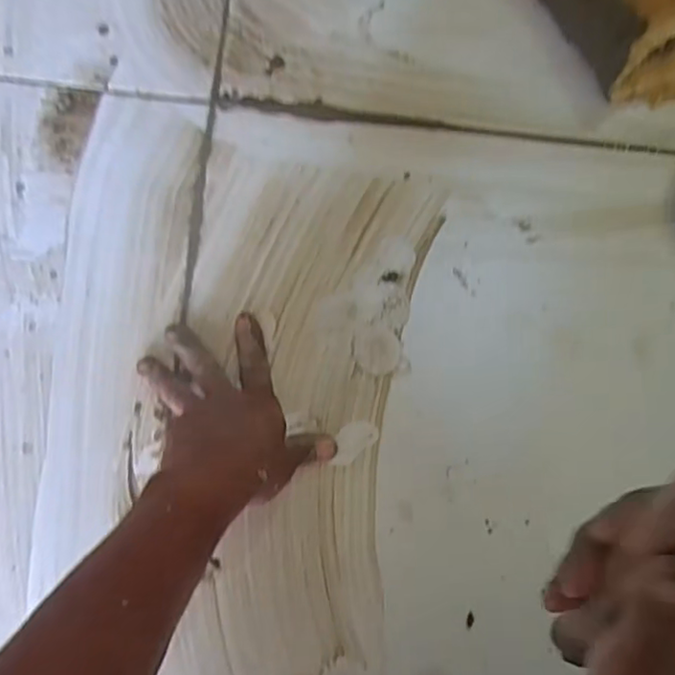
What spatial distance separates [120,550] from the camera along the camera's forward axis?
0.322 metres

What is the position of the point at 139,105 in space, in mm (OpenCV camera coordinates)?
(-154, -186, 539)

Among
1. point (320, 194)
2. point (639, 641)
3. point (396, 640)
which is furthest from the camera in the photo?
point (320, 194)

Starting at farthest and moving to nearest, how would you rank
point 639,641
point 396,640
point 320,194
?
point 320,194, point 396,640, point 639,641

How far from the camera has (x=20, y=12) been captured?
555 millimetres

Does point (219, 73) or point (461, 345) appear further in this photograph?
point (219, 73)

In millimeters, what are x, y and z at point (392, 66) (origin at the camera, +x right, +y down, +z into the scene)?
(49, -221, 512)

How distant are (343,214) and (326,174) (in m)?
0.036

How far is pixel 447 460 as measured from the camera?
0.470 meters

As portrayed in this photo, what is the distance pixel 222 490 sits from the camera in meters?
0.363

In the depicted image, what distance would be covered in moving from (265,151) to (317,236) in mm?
81

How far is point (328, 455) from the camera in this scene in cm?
47.3

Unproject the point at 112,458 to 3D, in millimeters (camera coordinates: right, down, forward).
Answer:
(-168, 94, 507)

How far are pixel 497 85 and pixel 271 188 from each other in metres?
0.200

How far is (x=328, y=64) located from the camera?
0.518 m

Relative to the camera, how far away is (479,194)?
0.485 metres

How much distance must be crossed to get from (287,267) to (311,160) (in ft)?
0.292

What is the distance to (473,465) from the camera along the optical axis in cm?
46.6

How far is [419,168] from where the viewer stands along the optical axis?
498mm

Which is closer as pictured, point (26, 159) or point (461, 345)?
point (461, 345)

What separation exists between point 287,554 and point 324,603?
0.152ft

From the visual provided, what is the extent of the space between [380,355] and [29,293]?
0.915ft
